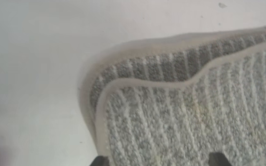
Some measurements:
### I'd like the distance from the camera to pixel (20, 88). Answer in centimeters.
~16.0 cm

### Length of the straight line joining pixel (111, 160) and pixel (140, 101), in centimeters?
~4.6 cm

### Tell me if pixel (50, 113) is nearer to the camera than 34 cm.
yes

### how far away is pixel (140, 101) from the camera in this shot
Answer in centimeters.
~18.1 cm

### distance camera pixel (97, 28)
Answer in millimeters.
~167 mm

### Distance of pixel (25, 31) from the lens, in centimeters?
~15.6 cm

